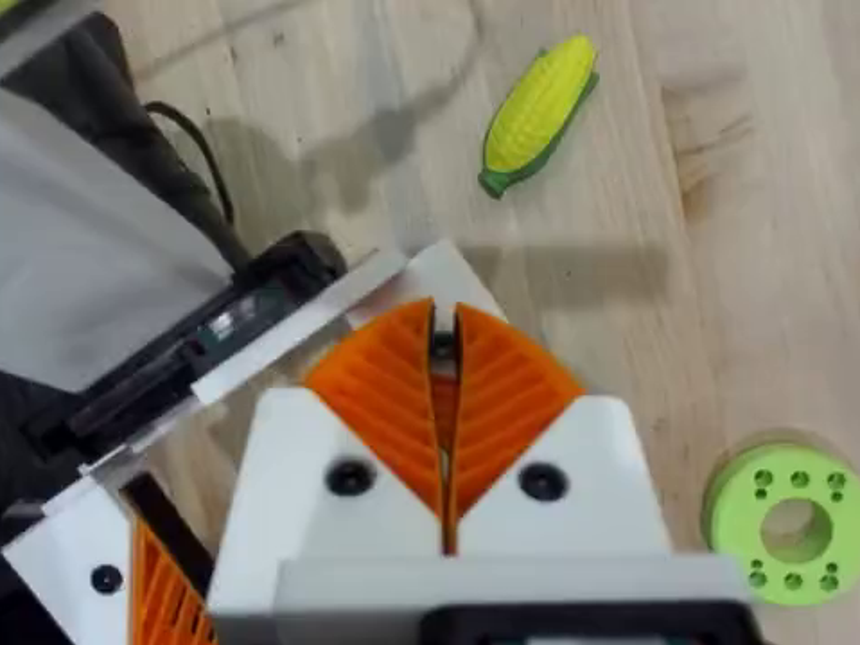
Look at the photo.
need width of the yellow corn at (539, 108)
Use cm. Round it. 3 cm
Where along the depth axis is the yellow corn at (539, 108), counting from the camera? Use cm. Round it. 33 cm
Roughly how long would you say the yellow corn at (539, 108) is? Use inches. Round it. 4 in
